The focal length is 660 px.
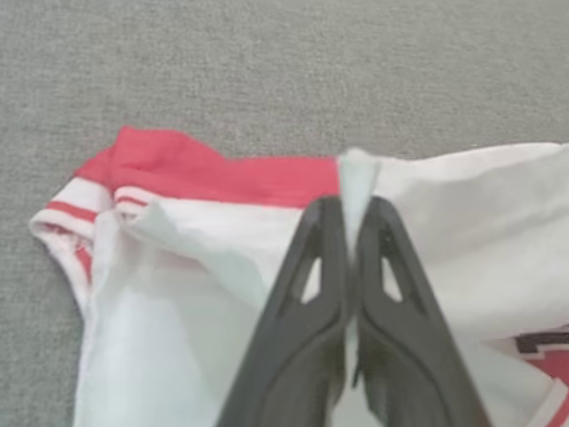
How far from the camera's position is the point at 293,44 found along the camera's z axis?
0.875 feet

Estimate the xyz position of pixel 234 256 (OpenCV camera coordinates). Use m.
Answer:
(-0.011, 0.009, 0.150)

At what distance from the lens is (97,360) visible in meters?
0.167

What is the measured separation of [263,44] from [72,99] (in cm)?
7.9

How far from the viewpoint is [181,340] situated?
0.556 ft

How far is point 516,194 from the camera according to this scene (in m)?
0.151

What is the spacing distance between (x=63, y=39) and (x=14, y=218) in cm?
7.8

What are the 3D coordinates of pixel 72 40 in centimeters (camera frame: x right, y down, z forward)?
(-7.5, -6.2, 23.9)

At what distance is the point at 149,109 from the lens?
228 millimetres

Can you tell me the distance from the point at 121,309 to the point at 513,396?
0.107 meters

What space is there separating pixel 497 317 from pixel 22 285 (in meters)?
0.124

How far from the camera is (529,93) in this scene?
28.7cm

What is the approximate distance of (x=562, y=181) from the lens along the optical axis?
155 millimetres

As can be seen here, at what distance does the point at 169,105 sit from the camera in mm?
232

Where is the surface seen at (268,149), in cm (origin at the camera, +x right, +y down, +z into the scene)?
(-0.5, -2.3, 22.9)

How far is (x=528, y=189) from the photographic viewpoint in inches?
5.98
